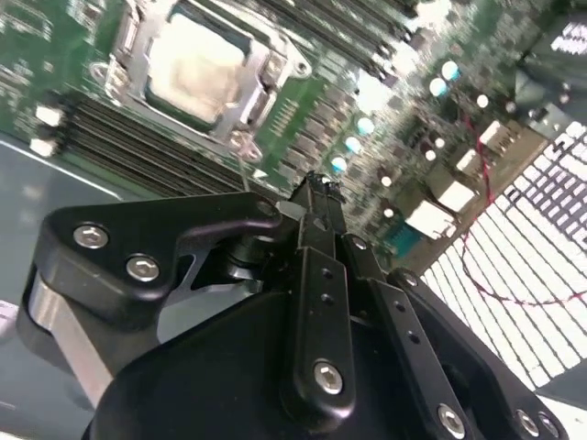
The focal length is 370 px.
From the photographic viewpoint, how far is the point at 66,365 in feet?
0.25

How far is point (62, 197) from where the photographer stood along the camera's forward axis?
221 millimetres

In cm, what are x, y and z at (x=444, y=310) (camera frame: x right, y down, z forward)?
(4.5, 2.7, 10.6)

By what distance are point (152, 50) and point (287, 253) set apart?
0.447ft

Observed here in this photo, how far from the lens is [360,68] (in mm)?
189

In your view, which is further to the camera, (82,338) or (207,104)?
(207,104)

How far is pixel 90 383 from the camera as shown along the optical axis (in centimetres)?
6.5

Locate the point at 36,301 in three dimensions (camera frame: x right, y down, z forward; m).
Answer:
(-0.051, 0.017, 0.072)

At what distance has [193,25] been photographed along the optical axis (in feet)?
0.57

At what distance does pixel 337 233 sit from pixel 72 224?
0.08 metres

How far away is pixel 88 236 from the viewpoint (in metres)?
0.07

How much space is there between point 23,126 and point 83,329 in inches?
8.07

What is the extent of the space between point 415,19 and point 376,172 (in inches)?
3.27

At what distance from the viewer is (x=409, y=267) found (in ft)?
0.74

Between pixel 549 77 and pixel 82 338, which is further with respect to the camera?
pixel 549 77

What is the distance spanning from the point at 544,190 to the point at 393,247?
99 mm

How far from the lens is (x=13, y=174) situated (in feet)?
0.71

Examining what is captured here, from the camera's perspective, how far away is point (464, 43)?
182 mm

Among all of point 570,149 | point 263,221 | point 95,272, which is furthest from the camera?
point 570,149

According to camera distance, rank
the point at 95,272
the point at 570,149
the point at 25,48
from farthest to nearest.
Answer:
the point at 25,48
the point at 570,149
the point at 95,272

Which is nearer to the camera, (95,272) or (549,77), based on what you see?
(95,272)

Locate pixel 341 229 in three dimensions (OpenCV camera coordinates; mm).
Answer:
(18, 4, 132)

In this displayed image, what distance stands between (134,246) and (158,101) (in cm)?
14.7
